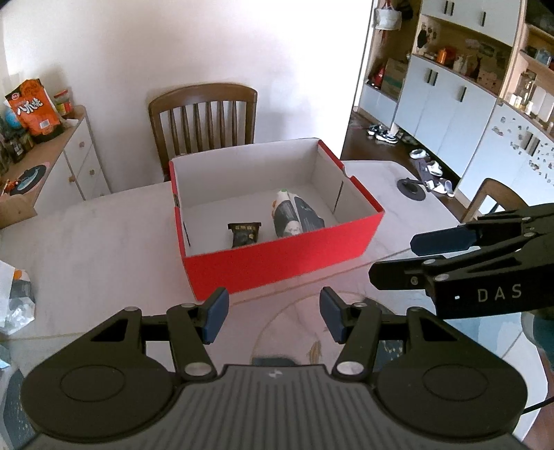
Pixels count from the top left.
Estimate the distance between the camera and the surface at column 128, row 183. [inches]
44.6 inches
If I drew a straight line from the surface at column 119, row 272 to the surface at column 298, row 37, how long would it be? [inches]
43.2 inches
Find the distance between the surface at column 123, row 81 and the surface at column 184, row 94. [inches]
10.6 inches
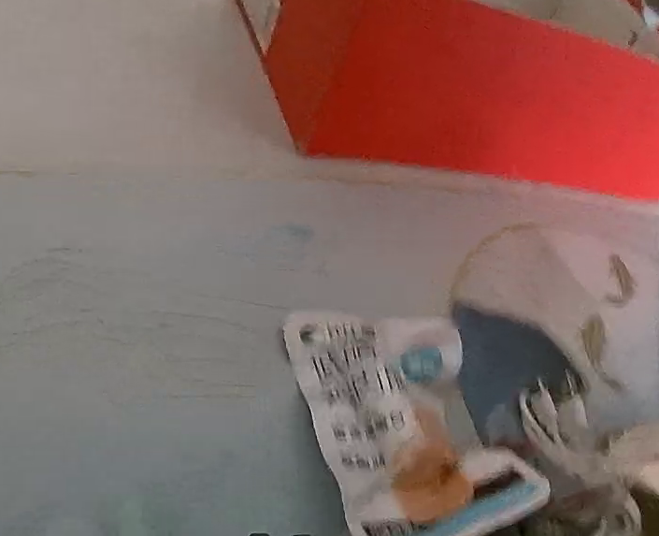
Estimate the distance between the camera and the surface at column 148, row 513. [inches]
8.1 inches
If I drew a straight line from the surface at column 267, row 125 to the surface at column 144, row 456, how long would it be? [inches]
8.3 inches
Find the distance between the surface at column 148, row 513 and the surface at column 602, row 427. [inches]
8.1 inches
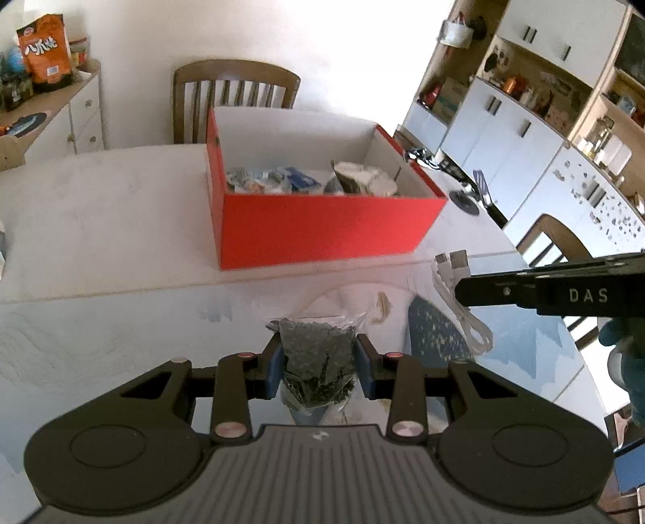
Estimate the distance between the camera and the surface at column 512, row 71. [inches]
71.6 inches
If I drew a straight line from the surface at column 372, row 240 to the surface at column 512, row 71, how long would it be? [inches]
109.0 inches
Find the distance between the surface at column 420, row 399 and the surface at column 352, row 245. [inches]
12.0 inches
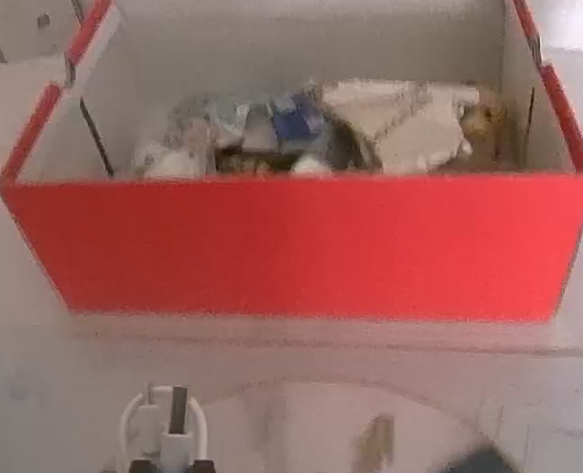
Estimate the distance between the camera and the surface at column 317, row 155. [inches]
13.6 inches
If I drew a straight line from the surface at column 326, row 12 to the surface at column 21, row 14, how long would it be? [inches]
30.4 inches
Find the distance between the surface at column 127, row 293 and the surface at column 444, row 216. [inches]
7.0 inches
